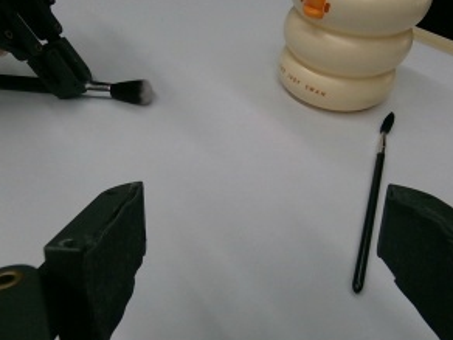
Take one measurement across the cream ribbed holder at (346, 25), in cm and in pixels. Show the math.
Real size ≈ 9.5 cm
Opposite edges: (283, 51), (408, 51)
Size in pixels = 408 − 283 = 125 px
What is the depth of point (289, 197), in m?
0.22
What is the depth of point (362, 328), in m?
0.16
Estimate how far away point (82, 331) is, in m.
0.07
